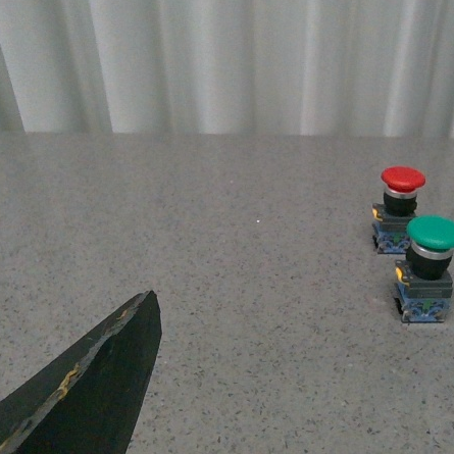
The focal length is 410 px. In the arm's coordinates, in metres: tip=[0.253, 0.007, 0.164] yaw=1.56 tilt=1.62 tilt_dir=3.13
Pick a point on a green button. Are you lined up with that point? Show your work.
Green button: pixel (438, 234)
Where the gripper would land if lowered straight down: below the image
Offset right in the image ~ 0.099 m
Offset up in the image ~ 0.157 m
Image right, in the arm's axes = (cos(yaw), sin(yaw)) = (cos(1.56), sin(1.56)) = (0.011, 1.000)
Image up, in the arm's axes = (-sin(yaw), cos(yaw)) = (-1.000, 0.011)
Move = offset right * image right + offset up * image up = 0.099 * (0.011, 1.000) + 0.157 * (-1.000, 0.011) = (-0.156, 0.101) m
New position = tip + move = (0.253, 0.007) + (-0.156, 0.101) = (0.097, 0.108) m
Distance to move = sqrt((-0.156)**2 + 0.101**2) = 0.186 m
Lined up (within 0.02 m)? 0.186 >= 0.02, so no
